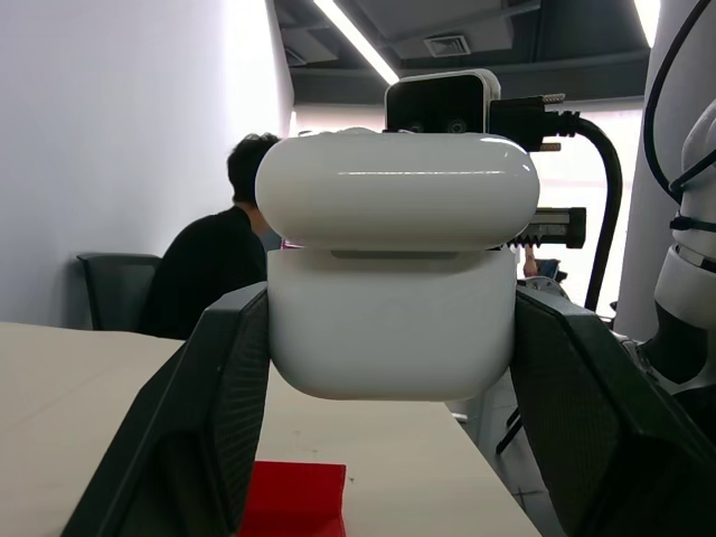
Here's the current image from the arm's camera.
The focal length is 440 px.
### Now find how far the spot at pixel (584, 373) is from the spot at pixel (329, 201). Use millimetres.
~48 mm

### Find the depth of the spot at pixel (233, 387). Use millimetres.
~66 mm

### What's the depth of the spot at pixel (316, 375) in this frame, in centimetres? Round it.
~9 cm

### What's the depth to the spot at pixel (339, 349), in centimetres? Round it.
~9 cm

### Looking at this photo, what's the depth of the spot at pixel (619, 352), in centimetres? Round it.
~6 cm

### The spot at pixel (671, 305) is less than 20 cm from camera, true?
no

